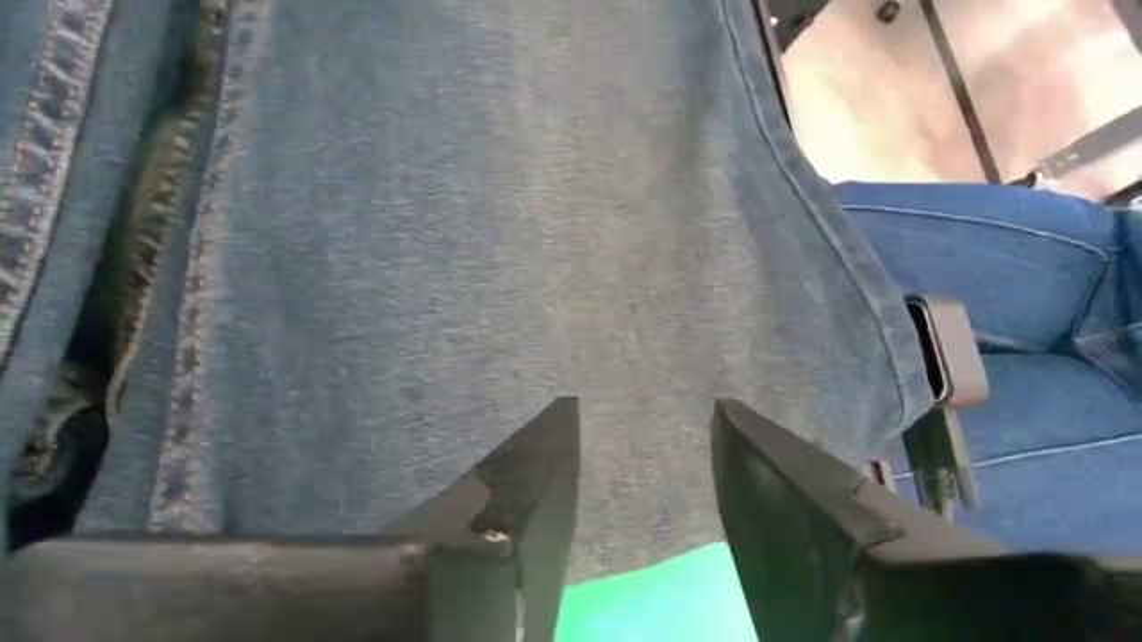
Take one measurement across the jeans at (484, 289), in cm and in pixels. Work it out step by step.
Physical span ≈ 26.3 cm
Endpoints: (20, 289), (896, 289)
Span in pixels = 896 − 20 = 876 px
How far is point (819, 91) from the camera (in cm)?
168.9
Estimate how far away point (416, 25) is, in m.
0.21
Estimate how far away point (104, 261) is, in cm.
14.7
